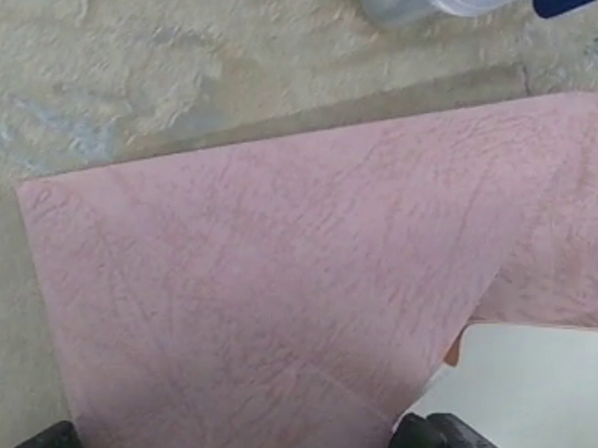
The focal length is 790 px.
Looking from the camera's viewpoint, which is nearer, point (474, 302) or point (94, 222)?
point (94, 222)

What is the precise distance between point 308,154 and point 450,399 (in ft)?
0.205

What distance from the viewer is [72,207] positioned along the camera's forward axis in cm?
14.7

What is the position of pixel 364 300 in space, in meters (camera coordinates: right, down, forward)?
(0.014, 0.016, 0.164)

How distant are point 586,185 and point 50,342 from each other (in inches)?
4.85

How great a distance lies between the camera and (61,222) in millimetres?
146

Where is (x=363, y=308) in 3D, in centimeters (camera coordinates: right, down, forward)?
(1.3, 1.8, 16.4)

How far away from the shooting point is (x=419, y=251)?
168mm

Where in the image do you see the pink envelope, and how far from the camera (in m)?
[278,293], 0.159 m

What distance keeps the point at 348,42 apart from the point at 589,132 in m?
0.062

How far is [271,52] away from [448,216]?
51 millimetres

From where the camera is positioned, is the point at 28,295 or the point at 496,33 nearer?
the point at 28,295

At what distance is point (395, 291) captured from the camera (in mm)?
167

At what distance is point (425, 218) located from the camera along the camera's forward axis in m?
0.169

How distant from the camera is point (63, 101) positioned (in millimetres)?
147

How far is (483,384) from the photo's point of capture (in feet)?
0.571

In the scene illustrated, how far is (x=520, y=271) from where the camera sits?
17.8 cm
